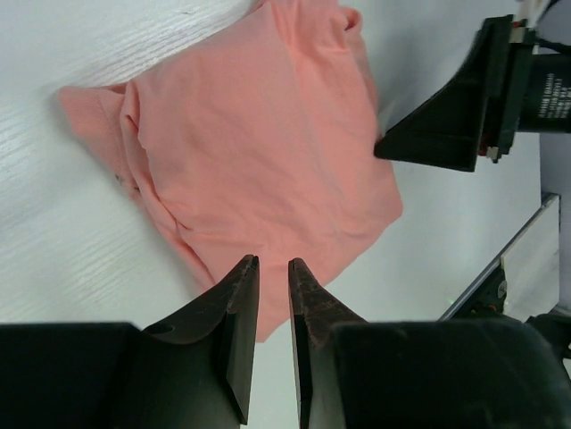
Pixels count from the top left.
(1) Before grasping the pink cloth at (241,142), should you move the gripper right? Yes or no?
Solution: no
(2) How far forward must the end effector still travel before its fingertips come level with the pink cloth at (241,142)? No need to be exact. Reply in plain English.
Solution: 11 cm.
